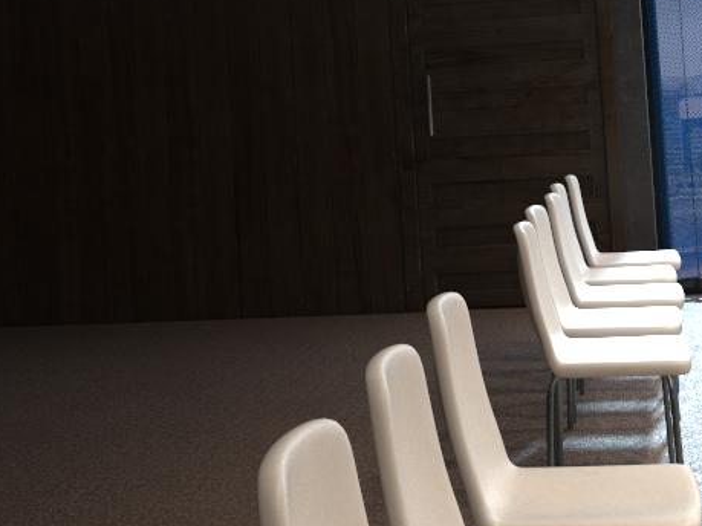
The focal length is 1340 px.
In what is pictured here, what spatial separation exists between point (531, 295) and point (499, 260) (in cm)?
415

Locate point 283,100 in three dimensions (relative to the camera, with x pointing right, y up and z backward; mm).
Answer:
(-435, 1040, -8622)

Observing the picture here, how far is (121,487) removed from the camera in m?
5.15

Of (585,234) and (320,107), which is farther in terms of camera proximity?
(320,107)

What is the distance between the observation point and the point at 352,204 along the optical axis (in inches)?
339

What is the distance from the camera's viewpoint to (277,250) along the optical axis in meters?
8.75

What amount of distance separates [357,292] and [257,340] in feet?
2.91

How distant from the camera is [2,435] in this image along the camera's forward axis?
20.1 feet

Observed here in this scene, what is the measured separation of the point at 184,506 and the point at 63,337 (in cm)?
403

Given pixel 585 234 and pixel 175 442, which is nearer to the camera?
pixel 175 442

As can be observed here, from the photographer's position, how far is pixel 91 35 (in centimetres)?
887

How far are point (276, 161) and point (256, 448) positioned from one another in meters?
3.42

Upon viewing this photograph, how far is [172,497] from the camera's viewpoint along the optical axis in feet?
16.3

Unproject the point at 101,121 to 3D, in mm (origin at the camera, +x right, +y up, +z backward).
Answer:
(-1634, 933, -8929)

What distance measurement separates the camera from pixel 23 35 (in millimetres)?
8977

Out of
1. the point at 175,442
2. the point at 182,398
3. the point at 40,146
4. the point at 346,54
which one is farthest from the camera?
the point at 40,146

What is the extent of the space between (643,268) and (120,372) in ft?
9.24

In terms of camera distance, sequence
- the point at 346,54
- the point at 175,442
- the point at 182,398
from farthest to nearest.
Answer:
the point at 346,54
the point at 182,398
the point at 175,442

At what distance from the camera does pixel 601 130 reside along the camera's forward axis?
8208 millimetres

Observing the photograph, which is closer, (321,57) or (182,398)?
(182,398)

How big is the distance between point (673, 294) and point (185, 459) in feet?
6.77

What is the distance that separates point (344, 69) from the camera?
8.50 m

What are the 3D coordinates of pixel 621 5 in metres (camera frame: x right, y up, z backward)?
(1.67, 1.57, -8.06)
